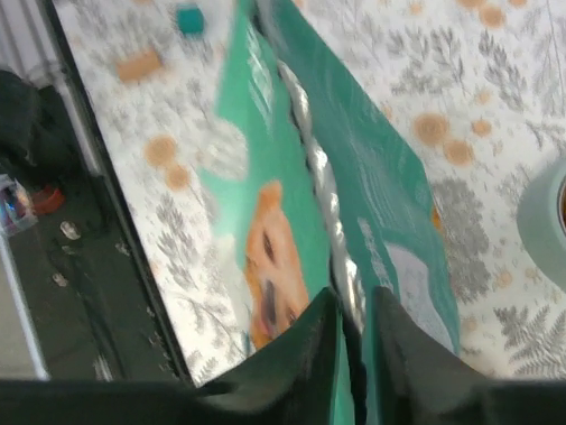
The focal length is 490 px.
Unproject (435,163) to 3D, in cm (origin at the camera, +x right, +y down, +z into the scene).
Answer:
(16.3, -5.3, 50.5)

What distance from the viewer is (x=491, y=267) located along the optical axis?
0.46m

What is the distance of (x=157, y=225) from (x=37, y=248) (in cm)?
13.4

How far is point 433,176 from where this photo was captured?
19.70 inches

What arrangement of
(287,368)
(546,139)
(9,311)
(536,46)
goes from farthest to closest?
(9,311) → (536,46) → (546,139) → (287,368)

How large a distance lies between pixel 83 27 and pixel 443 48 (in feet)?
1.46

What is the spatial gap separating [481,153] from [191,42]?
36.9 centimetres

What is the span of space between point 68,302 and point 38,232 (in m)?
0.09

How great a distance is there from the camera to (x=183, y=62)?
0.61m

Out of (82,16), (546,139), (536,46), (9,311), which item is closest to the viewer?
(546,139)

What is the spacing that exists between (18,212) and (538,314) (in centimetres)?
57.0

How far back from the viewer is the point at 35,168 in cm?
53.6

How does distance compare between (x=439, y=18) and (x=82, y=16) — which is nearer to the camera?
(x=439, y=18)

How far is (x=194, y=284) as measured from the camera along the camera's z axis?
1.711 feet

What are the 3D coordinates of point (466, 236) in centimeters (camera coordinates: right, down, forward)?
(18.8, 2.4, 47.5)

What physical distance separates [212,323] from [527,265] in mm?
324

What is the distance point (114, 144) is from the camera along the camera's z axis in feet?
1.95

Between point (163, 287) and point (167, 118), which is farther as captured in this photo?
point (167, 118)

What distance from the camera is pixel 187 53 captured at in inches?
24.12

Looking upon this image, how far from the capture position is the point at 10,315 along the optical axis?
553 mm

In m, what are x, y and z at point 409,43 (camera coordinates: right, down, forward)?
(0.147, -0.196, 0.555)

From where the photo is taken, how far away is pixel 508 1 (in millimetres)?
545

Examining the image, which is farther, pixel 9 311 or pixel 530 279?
pixel 9 311
